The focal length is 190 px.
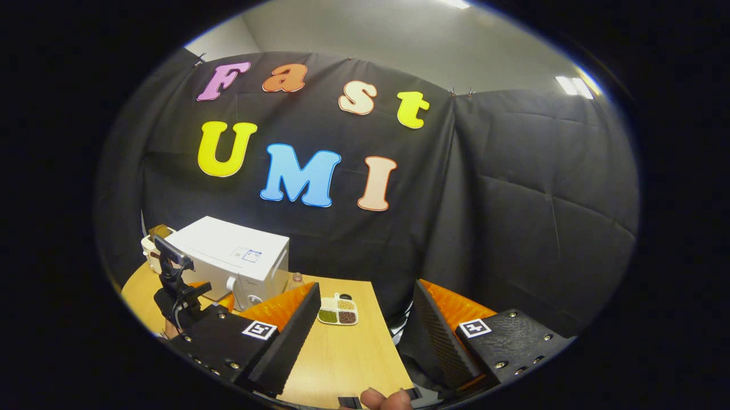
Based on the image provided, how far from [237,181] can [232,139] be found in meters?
0.237

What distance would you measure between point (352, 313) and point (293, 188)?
631mm

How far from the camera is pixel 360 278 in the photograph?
0.896 metres

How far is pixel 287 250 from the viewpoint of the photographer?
63.4 centimetres

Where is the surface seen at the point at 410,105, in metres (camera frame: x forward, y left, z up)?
(0.863, -0.247, 0.666)

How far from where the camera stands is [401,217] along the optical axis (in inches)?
35.42

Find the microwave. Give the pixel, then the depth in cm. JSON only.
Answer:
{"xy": [231, 259], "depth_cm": 40.4}

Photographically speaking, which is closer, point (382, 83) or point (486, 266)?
point (486, 266)

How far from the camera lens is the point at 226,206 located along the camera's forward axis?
0.687m

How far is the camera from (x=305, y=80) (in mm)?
667

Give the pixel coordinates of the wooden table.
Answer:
(342,353)

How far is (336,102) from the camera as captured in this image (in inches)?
29.09

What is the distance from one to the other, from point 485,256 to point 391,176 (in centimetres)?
60.8

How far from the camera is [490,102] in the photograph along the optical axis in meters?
0.718

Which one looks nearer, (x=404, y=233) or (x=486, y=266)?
(x=486, y=266)

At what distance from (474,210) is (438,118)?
0.647 m

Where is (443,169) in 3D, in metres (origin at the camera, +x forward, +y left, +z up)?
(0.902, -0.412, 0.242)

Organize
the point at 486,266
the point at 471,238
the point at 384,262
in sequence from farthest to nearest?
the point at 384,262
the point at 471,238
the point at 486,266

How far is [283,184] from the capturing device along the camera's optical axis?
745 mm
